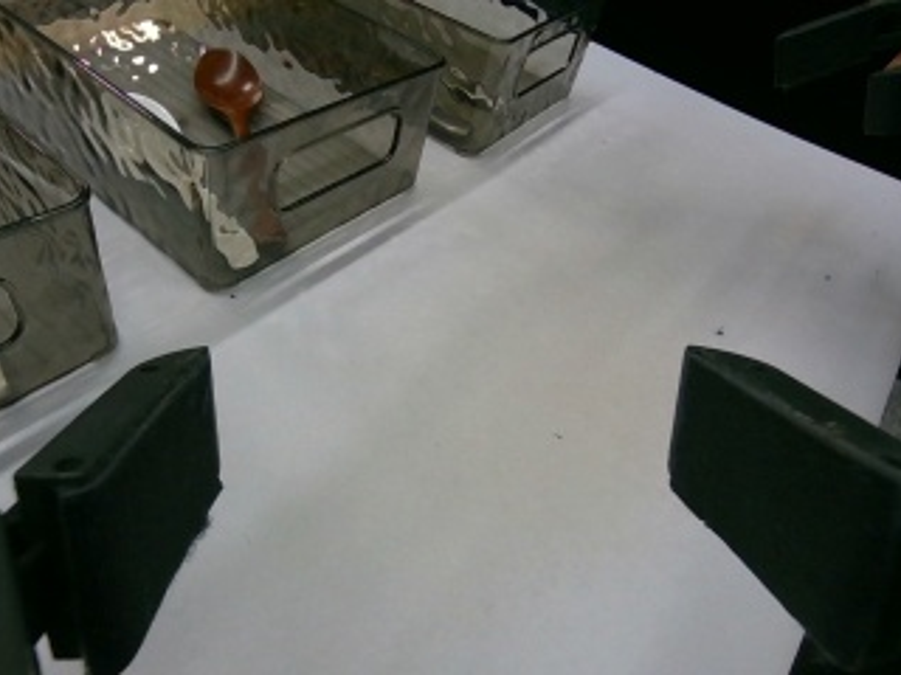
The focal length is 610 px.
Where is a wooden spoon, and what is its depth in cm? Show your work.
Position in the image: (229, 88)
Edges: (211, 109), (252, 67)
Size in pixels = √((252 - 211)² + (109 - 67)²) = 59 px
True size ≈ 3.6 cm
Distance from the camera = focal length × true size / size in pixels = 610 × 3.6 / 59 = 37.2 cm
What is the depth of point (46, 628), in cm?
6.7
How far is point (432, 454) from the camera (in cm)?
24.5
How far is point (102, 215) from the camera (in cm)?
30.5
